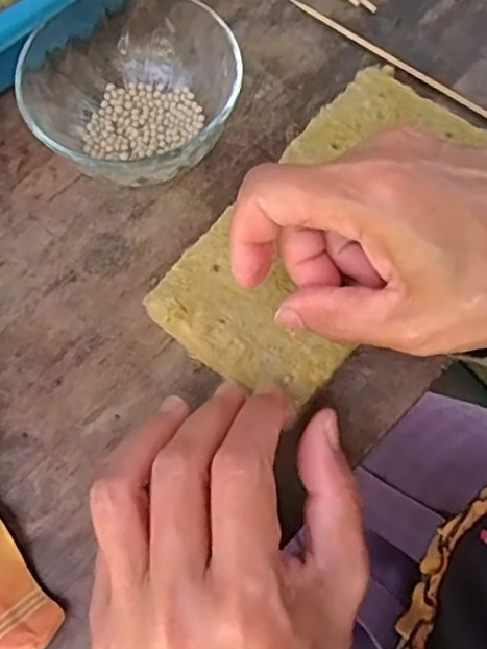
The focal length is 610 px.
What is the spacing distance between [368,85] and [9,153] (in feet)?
0.553

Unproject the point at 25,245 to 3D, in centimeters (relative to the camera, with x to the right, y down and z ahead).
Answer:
(-9.7, -3.5, 26.6)

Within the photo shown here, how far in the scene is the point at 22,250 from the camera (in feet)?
0.871

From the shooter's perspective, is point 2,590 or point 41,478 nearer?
point 2,590

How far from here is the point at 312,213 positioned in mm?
190

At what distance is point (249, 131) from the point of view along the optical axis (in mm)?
285

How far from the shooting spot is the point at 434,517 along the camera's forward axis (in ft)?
1.500

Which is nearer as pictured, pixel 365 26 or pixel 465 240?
pixel 465 240

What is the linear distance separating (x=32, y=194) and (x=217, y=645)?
0.201 meters

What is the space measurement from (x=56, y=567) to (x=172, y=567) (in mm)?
73

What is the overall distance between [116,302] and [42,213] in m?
0.056

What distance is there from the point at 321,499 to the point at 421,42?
0.231 meters

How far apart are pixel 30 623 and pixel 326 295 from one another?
0.489ft

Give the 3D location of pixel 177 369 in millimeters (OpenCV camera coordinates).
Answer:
(-27, 18, 249)

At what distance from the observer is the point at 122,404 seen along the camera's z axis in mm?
244

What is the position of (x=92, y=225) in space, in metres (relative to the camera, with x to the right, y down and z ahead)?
(-0.068, -0.045, 0.270)

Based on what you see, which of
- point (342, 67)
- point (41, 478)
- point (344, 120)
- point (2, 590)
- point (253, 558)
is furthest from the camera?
point (342, 67)

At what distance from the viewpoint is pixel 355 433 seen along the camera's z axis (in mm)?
242

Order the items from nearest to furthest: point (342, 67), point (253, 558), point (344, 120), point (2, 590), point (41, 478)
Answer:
point (253, 558), point (2, 590), point (41, 478), point (344, 120), point (342, 67)

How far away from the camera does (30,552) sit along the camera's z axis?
22.6 centimetres

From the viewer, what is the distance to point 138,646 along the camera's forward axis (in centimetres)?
17.4

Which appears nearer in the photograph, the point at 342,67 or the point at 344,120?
the point at 344,120

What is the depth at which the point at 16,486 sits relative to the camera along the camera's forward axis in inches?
9.20
